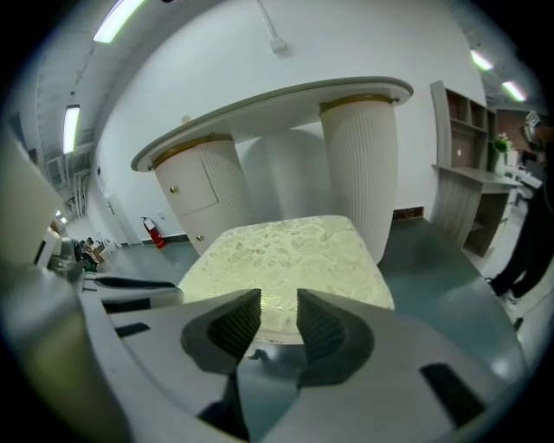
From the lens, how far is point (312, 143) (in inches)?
28.01

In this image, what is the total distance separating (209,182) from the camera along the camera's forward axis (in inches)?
17.56

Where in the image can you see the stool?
[286, 256]

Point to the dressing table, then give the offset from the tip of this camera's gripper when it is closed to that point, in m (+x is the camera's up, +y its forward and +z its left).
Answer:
(363, 163), offset (0.246, 0.248, -0.292)

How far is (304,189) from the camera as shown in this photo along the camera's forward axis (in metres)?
0.86

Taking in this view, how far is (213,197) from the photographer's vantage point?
0.47 metres

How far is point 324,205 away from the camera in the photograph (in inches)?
35.05

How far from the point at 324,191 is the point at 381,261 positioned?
559 mm

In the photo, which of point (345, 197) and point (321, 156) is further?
point (321, 156)

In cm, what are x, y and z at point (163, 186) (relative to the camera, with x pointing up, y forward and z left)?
(14.9, 41.7, 45.2)

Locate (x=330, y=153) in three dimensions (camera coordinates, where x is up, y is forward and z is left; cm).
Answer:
(26.9, 44.6, -20.9)

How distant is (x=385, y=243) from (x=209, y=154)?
82.5 cm

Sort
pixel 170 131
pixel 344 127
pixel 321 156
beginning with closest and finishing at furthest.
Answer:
1. pixel 170 131
2. pixel 344 127
3. pixel 321 156

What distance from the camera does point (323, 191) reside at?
84.4 cm

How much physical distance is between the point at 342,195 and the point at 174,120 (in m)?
0.65

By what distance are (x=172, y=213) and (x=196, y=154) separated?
124.5 cm

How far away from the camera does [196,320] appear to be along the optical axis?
0.05 m

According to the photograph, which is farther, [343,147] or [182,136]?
[343,147]

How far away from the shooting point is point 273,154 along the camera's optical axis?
786 mm
